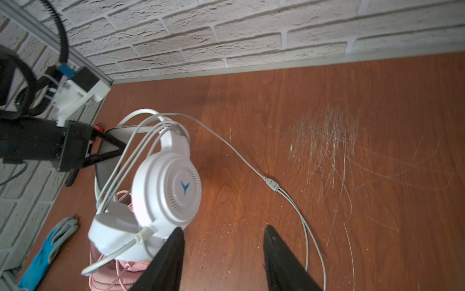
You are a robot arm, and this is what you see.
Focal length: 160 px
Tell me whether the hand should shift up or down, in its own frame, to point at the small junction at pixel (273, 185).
Down
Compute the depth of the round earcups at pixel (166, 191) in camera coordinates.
17.7 centimetres
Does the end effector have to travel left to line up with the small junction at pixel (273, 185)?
No
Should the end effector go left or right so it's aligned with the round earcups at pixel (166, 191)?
Left
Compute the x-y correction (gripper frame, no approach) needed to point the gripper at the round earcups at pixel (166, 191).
5.9 centimetres to the left, then 3.8 centimetres down
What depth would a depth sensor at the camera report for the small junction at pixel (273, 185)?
32.7 centimetres
